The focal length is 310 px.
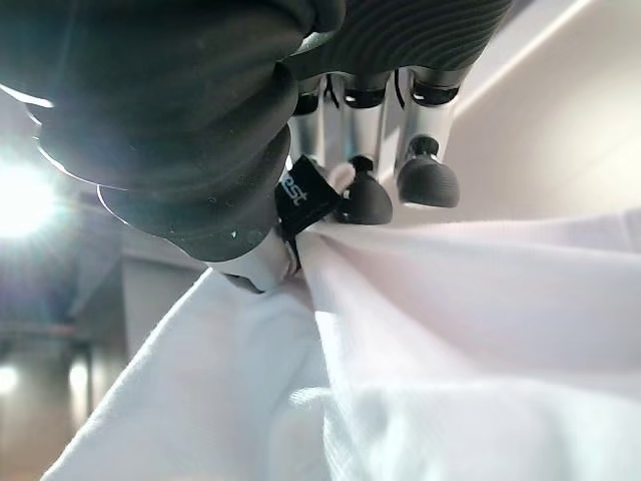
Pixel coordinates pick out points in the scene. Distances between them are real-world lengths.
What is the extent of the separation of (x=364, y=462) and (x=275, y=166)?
0.222 feet

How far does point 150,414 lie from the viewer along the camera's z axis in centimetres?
7.2

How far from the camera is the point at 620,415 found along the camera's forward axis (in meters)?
0.071

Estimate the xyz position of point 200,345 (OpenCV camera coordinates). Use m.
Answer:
(-0.028, 0.024, 0.086)

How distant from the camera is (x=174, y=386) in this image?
77 millimetres

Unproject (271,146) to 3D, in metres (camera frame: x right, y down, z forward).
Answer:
(-0.007, -0.022, 0.065)

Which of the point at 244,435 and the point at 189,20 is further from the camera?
the point at 244,435

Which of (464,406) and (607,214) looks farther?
(607,214)

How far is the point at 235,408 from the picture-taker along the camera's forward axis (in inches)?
3.14

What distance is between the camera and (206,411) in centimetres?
7.7

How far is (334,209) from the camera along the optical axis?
104mm

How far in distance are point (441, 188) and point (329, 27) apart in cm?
6.8

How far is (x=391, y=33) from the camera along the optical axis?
0.218 feet

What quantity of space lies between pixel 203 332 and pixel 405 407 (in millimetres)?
55

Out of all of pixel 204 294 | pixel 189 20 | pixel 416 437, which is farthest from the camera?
pixel 204 294

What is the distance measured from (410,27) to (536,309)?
0.298ft

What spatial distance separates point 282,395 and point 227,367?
1.7 cm

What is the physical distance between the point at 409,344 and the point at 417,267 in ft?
0.087

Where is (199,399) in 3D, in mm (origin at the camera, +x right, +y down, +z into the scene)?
(-26, 35, 77)

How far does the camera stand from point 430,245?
4.01 inches

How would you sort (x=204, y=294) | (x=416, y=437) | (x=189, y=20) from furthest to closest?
1. (x=204, y=294)
2. (x=416, y=437)
3. (x=189, y=20)

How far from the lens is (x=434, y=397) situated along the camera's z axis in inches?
2.91
